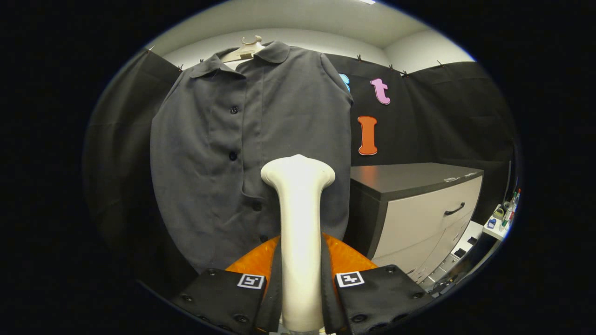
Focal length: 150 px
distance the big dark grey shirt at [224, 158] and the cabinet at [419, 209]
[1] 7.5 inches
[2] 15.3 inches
[2] 15.3 inches
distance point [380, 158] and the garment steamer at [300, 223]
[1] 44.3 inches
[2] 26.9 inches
[1] 44.3 inches
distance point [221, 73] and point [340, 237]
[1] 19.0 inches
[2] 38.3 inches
[1] 19.0 inches
